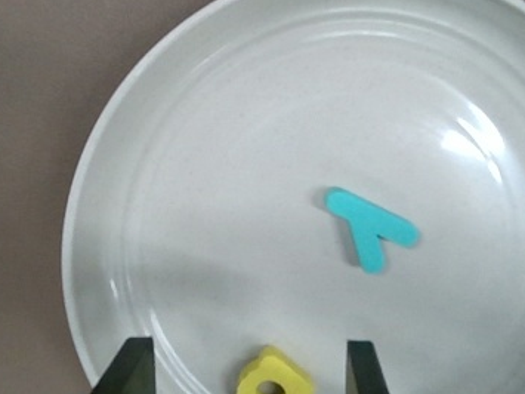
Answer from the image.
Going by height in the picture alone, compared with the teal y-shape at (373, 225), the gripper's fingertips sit lower.
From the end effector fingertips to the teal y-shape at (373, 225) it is 6.7 cm.
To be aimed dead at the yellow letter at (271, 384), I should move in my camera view down.
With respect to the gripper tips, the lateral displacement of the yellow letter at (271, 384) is 0.4 cm right.
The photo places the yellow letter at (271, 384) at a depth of 21.4 cm.
